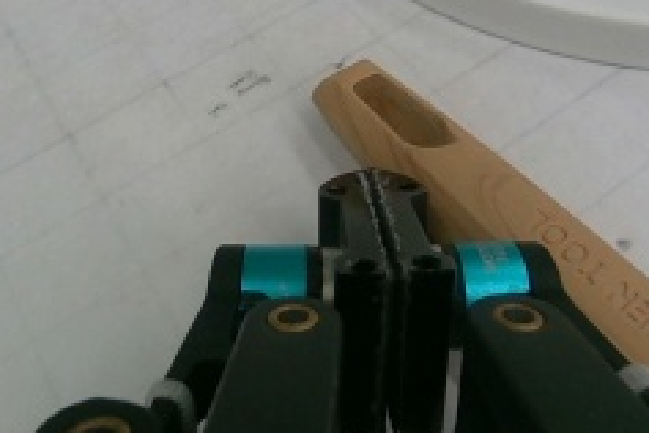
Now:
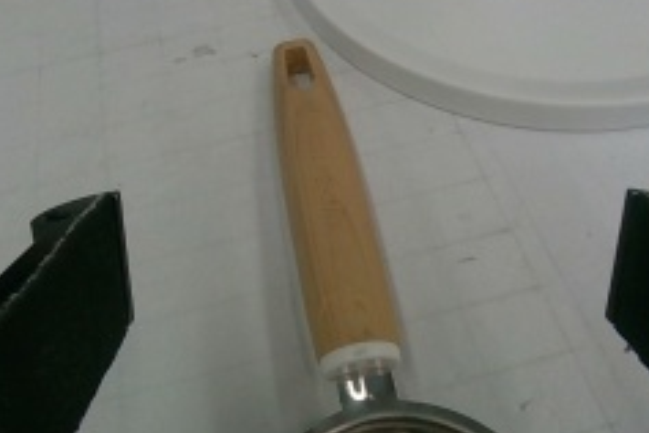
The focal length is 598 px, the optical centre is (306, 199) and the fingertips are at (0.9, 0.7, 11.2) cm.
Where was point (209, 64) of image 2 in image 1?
[273, 101]
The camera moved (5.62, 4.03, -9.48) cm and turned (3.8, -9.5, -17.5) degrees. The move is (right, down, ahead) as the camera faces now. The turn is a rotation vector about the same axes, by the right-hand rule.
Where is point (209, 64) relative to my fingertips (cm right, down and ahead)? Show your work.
Same point in image 1: (273, 101)
Lens distortion: small
Without the rotation = (273, 101) rotated by (-3.8, 9.5, 17.5) degrees = (396, 150)
Disparity in x = 396 − 209 = 187 px
Pixels from centre = 396 − 306 = 90 px
Depth = (focal length × move right − pixels from centre × move ahead) / disparity = (598 × 5.62 − 90 × (-9.48)) / 187 = (3360.76 − (-853.2)) / 187 = 4213.96 / 187 = 22.5 cm
Right of the camera = (x − centre x) × depth / focal length = (209 − 306) × 22.5 / 598 = -3.6 cm
Down from the camera = (y − centre y) × depth / focal length = (64 − 199) × 22.5 / 598 = -5.1 cm
From the fingertips = (right, down, depth) − fingertips = (-3.6, -5.1, 22.5) − (0.9, 0.7, 11.2) = (-4.5, -5.8, 11.3) cm
Is that point where the fingertips would close? no
